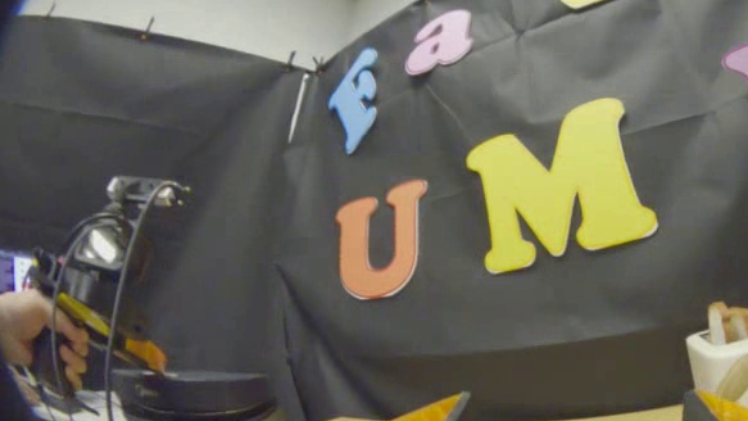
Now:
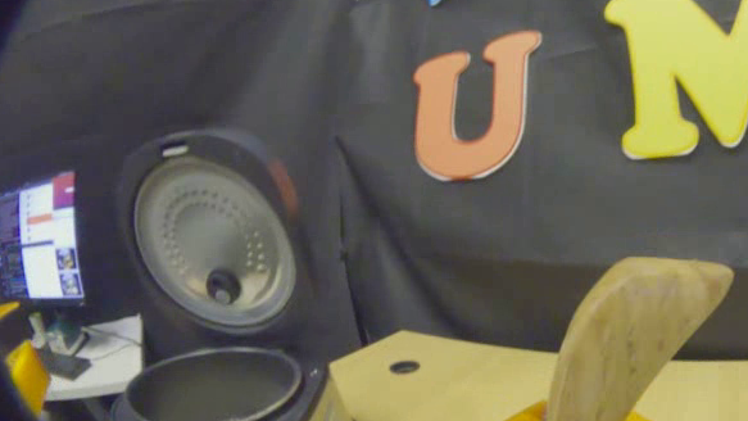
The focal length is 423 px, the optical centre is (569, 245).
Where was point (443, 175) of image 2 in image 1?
[362, 295]
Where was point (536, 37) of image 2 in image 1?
[423, 185]
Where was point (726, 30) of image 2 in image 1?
[548, 167]
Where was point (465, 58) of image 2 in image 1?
[373, 202]
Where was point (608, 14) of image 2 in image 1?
[469, 163]
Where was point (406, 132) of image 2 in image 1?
[332, 263]
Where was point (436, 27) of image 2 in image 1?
[352, 173]
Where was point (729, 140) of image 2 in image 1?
[556, 251]
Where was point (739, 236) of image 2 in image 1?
[573, 319]
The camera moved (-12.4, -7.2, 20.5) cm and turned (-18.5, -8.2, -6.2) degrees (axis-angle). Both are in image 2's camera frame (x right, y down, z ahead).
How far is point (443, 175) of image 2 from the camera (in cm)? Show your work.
Match in image 1: (362, 295)
Lens distortion: too large to triangulate
Depth by eye ≈ 84.4 cm
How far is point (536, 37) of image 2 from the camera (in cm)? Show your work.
Match in image 1: (423, 185)
Lens distortion: too large to triangulate
Depth by eye ≈ 69.9 cm
